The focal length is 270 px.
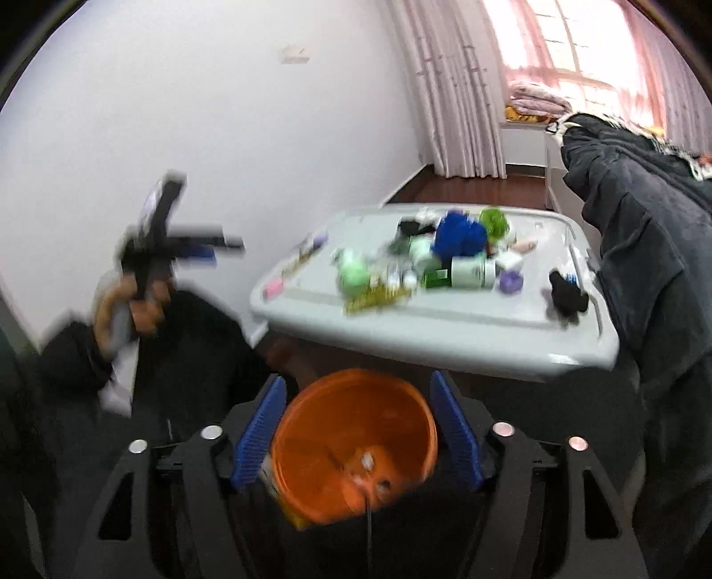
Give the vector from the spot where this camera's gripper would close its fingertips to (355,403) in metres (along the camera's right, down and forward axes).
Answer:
(-0.007, 0.129, 0.329)

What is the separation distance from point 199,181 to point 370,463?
2.777 feet

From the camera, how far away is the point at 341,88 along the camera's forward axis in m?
1.01

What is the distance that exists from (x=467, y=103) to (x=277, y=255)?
5.777 ft

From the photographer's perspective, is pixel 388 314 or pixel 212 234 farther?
pixel 388 314

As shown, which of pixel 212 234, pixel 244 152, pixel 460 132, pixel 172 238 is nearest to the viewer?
pixel 172 238

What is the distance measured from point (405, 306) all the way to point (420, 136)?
2.04m

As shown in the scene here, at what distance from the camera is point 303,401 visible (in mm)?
408

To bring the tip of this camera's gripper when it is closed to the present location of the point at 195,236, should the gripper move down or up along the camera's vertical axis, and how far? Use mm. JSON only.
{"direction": "up", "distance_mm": 115}

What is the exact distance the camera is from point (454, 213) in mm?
399

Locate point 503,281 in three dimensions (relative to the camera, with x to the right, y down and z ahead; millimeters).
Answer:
(219, -40, 370)

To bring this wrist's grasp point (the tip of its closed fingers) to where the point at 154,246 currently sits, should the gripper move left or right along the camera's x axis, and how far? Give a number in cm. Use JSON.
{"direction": "left", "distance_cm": 20.9}

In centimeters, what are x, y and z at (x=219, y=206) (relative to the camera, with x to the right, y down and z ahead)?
(-41.0, -29.8, 69.2)

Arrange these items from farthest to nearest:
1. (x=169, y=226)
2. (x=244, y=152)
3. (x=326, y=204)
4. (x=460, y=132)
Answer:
1. (x=460, y=132)
2. (x=326, y=204)
3. (x=244, y=152)
4. (x=169, y=226)

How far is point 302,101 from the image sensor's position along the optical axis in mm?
851

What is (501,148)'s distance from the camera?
1584mm

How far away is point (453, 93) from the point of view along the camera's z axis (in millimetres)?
1414

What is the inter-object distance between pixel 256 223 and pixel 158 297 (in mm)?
649

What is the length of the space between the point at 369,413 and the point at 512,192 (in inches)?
69.21

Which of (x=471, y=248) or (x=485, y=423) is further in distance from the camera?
(x=471, y=248)

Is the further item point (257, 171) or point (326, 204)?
point (326, 204)

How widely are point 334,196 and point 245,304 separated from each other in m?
0.62

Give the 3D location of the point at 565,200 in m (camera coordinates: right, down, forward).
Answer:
(0.814, -0.423, 0.786)

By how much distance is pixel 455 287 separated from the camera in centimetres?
40.9

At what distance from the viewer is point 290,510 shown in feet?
0.94

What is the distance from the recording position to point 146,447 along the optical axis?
0.06m

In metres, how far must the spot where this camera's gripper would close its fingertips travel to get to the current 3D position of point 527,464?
0.09
